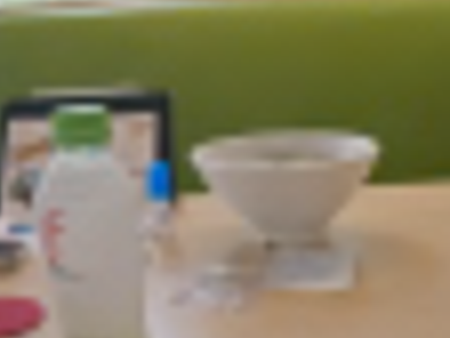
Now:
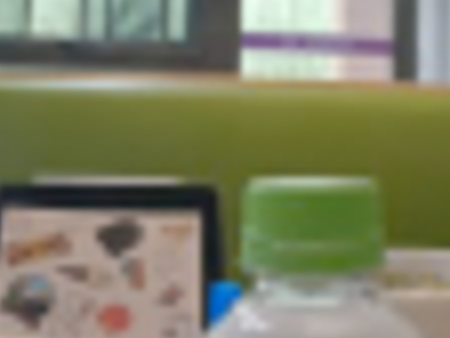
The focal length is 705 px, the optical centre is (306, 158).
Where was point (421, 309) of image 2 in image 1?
[272, 175]
